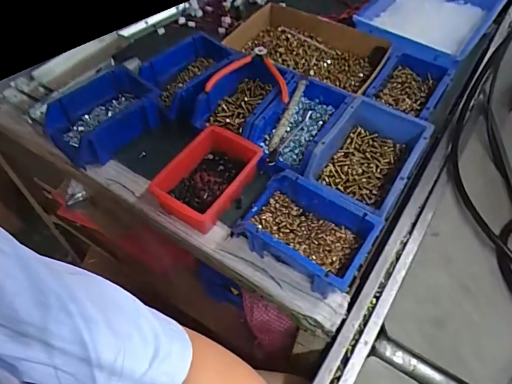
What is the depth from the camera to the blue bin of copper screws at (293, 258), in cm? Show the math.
Opposite edges: (256, 202), (363, 263)
Actual size across the view ≈ 15.8 cm
Size in pixels = √((363 - 256)² + (263 - 202)²) = 123 px
Focal length ≈ 390 px
Depth = focal length · actual size / size in pixels = 390 · 15.8 / 123 = 50.1 cm
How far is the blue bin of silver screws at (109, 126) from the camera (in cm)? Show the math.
Opposite edges: (57, 147), (148, 83)
Actual size across the view ≈ 17.8 cm
Size in pixels = √((148 - 57)² + (147 - 83)²) = 111 px
Depth = focal length · actual size / size in pixels = 390 · 17.8 / 111 = 62.5 cm
